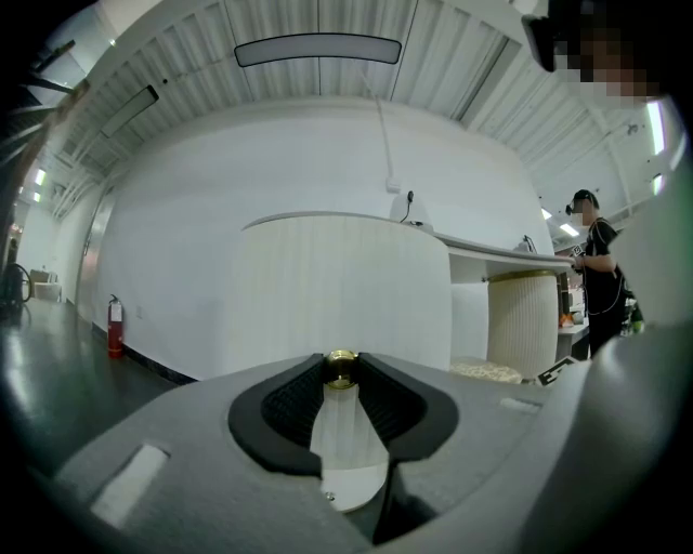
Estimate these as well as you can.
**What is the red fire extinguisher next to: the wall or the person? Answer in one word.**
Wall

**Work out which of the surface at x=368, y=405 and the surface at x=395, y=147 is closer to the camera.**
The surface at x=368, y=405 and the surface at x=395, y=147 differ in depth, and the closer of them is the surface at x=368, y=405.

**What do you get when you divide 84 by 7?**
84 divided by 7 is 12.

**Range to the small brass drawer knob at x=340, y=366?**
The distance between the lens and the small brass drawer knob at x=340, y=366 is 0.101m.

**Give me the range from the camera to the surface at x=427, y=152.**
The z-distance from the camera to the surface at x=427, y=152 is 1.037m.

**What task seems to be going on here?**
The gripper seems to be grasping or handling a small gold-coloured round object.

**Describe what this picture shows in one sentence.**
A fisheye view from a gripper shows a shiny gold-coloured round object at its fingertips, with a pale counter, a white wall, a red fire extinguisher and a person in dark clothes beyond.

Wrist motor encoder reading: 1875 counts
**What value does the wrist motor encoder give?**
The wrist motor encoder reads 1875 counts.

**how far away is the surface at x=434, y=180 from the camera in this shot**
The image puts the surface at x=434, y=180 at a depth of 0.979m.

